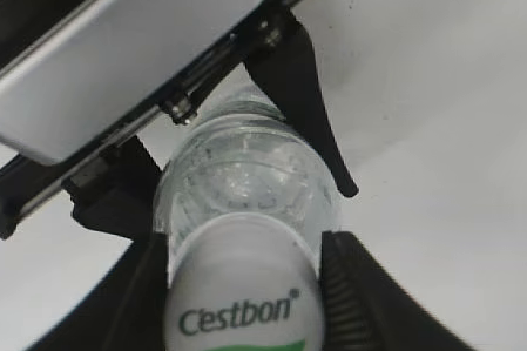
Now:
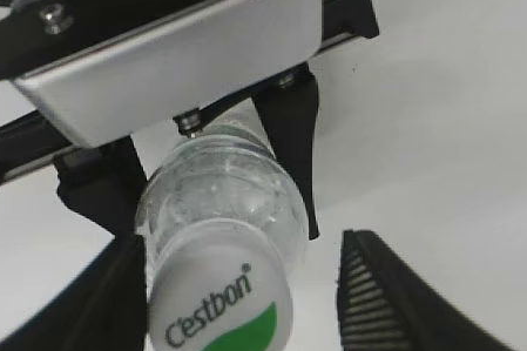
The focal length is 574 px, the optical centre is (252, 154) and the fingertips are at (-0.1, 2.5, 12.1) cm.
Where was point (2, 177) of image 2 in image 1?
[19, 214]
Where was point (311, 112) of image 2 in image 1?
[310, 64]
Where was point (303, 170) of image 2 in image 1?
[320, 131]
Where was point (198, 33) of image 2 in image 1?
[124, 6]
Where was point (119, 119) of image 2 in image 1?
[73, 124]
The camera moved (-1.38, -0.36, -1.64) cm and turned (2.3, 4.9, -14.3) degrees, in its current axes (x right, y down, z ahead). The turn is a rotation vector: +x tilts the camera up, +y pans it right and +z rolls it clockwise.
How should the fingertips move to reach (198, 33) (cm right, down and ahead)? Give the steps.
In image 1: (124, 6)
Lens distortion: small
Corrected for the turn = (124, 6) rotated by (-2.3, -4.9, 14.3) degrees = (112, -6)
Shift in x = 112 - 198 = -86 px
Pixels from centre = 112 - 252 = -140 px
Depth = (focal length * move right - pixels from centre * move ahead) / shift = (574 * (-1.38) - (-140) * (-1.64)) / (-86) = (-792.12 - 229.6) / (-86) = -1021.72 / (-86) = 11.9 cm
Right of the camera = (x - centre x) * depth / focal length = (198 - 252) * 11.9 / 574 = -1.1 cm
Down from the camera = (y - centre y) * depth / focal length = (33 - 154) * 11.9 / 574 = -2.5 cm
From the fingertips = (right, down, depth) - fingertips = (-1.1, -2.5, 11.9) - (-0.1, 2.5, 12.1) = (-1.0, -5.0, -0.2) cm
Between the fingers? no
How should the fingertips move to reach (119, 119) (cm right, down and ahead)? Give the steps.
In image 1: (73, 124)
Lens distortion: small
Corrected for the turn = (73, 124) rotated by (-2.3, -4.9, 14.3) degrees = (29, 96)
Shift in x = 29 - 119 = -90 px
Pixels from centre = 29 - 252 = -223 px
Depth = (focal length * move right - pixels from centre * move ahead) / shift = (574 * (-1.38) - (-223) * (-1.64)) / (-90) = (-792.12 - 365.72) / (-90) = -1157.84 / (-90) = 12.9 cm
Right of the camera = (x - centre x) * depth / focal length = (119 - 252) * 12.9 / 574 = -3.0 cm
Down from the camera = (y - centre y) * depth / focal length = (119 - 154) * 12.9 / 574 = -0.8 cm
From the fingertips = (right, down, depth) - fingertips = (-3.0, -0.8, 12.9) - (-0.1, 2.5, 12.1) = (-2.9, -3.3, 0.8) cm
Between the fingers? no
